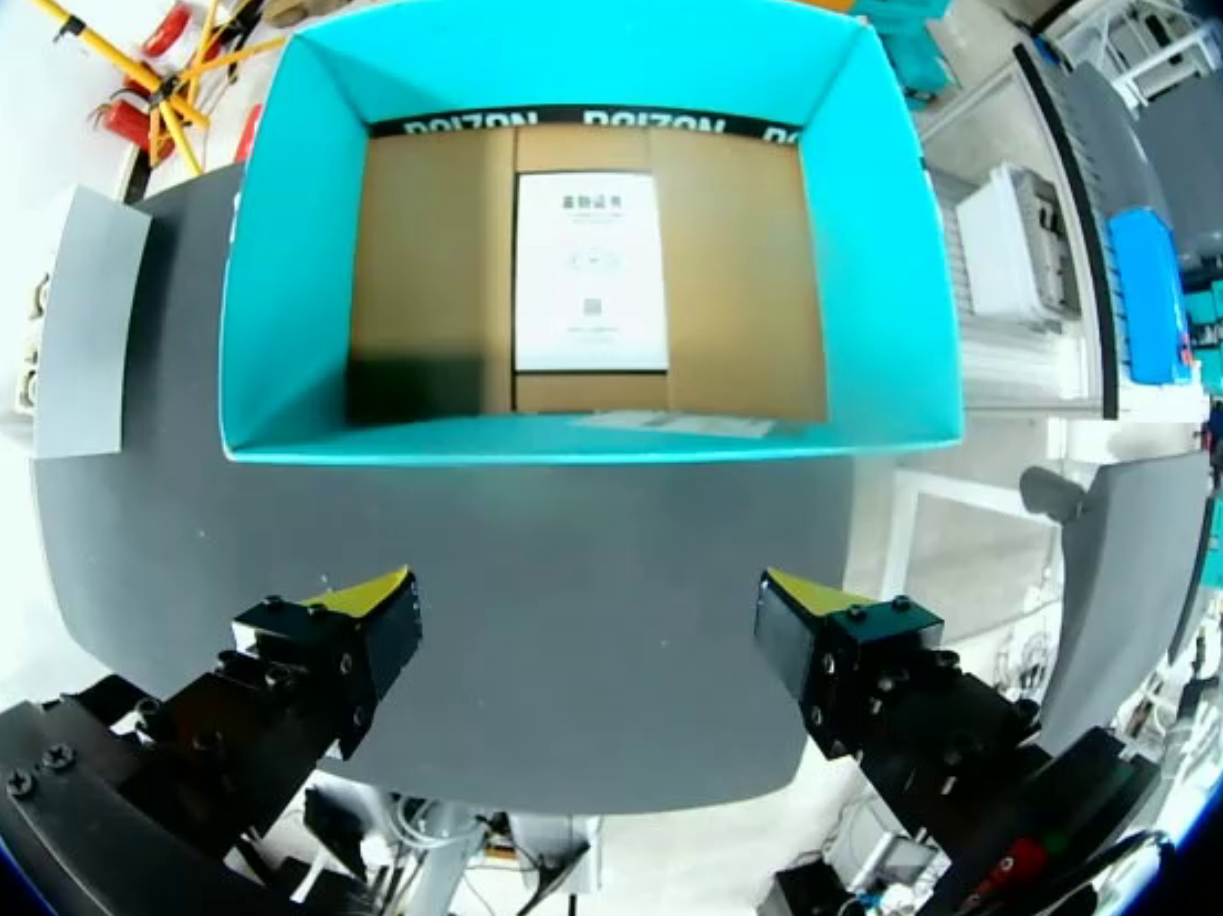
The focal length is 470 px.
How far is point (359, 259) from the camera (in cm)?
34.3
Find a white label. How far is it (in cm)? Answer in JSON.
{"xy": [591, 268], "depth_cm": 34.9}
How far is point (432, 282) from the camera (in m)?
0.35
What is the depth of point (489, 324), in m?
0.35
